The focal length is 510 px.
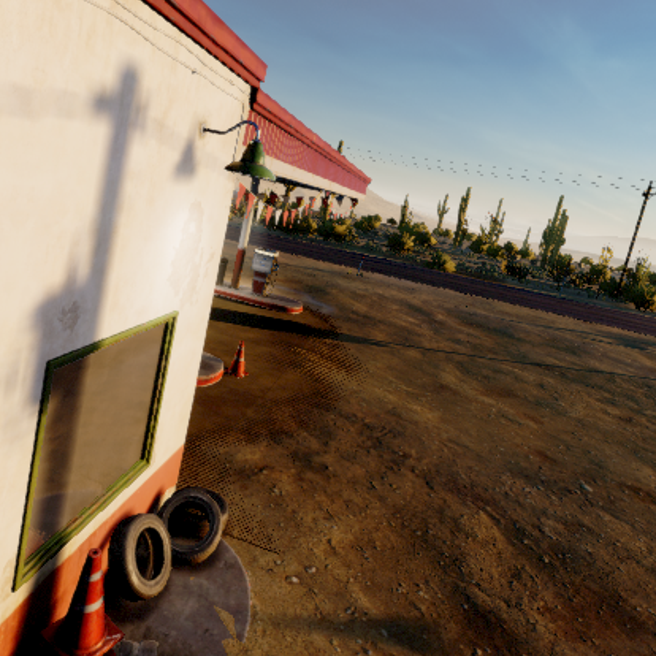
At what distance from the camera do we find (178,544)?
527 cm

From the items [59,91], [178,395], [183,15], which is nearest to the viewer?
[59,91]

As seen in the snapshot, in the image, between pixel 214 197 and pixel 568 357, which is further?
pixel 568 357

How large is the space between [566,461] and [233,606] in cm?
727

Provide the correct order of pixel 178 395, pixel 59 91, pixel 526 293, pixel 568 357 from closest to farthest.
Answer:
pixel 59 91
pixel 178 395
pixel 568 357
pixel 526 293

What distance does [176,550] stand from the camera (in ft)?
17.2

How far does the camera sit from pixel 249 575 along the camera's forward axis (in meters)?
5.48

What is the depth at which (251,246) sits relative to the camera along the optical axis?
2724 cm

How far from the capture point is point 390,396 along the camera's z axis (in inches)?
443

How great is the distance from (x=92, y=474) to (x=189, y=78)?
3235mm

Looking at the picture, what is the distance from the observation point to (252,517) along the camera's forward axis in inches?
250

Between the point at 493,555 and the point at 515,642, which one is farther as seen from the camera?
the point at 493,555

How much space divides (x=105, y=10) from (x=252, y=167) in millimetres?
1637

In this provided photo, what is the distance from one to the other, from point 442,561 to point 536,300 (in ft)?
83.0

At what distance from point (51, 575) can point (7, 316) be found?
2.29 m

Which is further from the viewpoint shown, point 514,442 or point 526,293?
point 526,293

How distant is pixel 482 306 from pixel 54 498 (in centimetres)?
2225

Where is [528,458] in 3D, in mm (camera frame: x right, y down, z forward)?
(3531, 2244, 9937)

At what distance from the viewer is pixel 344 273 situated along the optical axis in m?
24.9

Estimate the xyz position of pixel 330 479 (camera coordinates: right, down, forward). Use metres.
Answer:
(-0.01, 2.06, 7.52)

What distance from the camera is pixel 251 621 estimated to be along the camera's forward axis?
4.96 metres

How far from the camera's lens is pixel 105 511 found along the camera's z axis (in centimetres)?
441

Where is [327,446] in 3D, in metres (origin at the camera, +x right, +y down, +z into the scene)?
(-0.06, 1.81, 8.47)
